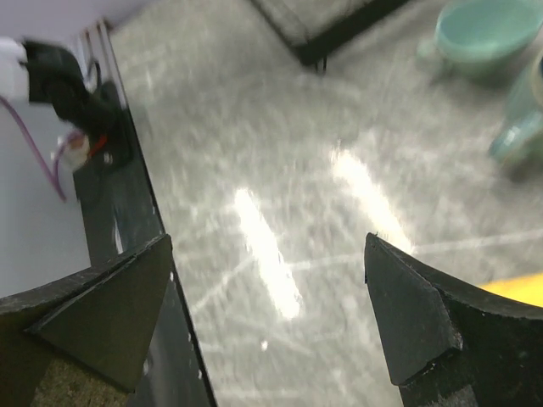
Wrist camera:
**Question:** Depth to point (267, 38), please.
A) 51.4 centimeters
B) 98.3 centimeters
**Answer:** A

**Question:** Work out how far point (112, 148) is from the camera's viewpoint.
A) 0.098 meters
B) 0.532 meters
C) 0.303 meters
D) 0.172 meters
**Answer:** B

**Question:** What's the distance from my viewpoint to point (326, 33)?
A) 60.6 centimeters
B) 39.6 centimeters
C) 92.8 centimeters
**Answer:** B

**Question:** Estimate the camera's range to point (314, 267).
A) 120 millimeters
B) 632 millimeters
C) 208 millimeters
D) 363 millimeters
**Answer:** D

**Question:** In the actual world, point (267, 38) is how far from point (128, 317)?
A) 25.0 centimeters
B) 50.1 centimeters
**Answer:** B

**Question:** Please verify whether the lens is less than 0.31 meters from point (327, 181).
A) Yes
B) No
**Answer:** B

